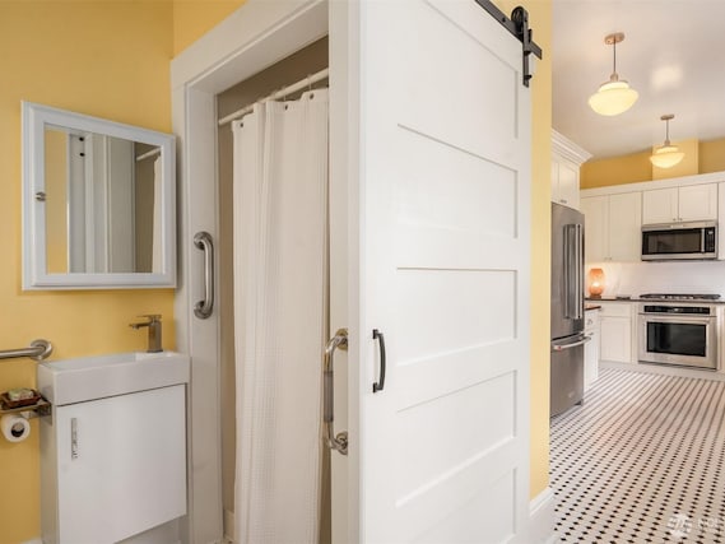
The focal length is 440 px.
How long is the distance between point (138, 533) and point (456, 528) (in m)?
1.27

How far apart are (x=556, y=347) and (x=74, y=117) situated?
3.35m

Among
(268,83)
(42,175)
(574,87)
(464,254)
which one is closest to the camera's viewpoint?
(464,254)

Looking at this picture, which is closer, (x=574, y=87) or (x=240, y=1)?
(x=240, y=1)

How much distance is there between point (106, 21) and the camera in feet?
6.07

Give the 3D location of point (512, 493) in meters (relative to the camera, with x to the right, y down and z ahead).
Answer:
(0.57, 0.84, 1.66)

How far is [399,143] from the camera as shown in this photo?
3.72ft

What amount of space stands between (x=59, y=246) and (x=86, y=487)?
88 centimetres

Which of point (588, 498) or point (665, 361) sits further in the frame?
point (665, 361)

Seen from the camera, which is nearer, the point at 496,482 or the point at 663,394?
the point at 496,482

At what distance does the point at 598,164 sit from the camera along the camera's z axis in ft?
21.2

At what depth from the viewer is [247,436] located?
1.70 m

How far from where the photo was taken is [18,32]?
1.63 meters

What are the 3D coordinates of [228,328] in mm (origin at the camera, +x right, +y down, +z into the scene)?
(-640, 269, 2152)

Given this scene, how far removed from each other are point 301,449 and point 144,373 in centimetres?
70

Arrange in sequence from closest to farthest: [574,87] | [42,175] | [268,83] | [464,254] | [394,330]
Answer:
1. [394,330]
2. [464,254]
3. [42,175]
4. [268,83]
5. [574,87]

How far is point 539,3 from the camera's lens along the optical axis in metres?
1.92

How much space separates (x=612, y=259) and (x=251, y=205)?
18.0 feet

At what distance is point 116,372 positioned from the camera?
66.6 inches

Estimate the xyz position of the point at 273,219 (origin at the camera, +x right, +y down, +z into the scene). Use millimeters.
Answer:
(-332, -195, 1669)

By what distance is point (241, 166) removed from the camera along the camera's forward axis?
1.80 meters

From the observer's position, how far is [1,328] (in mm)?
1605

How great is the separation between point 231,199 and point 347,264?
4.20 feet
